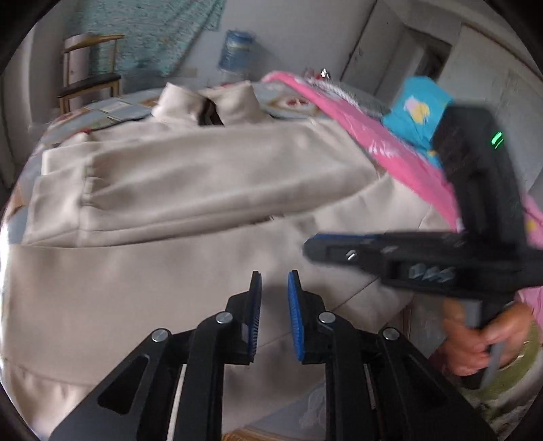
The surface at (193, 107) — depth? ~25.7 centimetres
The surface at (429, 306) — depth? ~17.6 centimetres
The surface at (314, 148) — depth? ~28.2 centimetres
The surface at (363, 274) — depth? ~15.1 centimetres
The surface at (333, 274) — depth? ~14.8 centimetres
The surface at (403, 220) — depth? ~22.9 centimetres
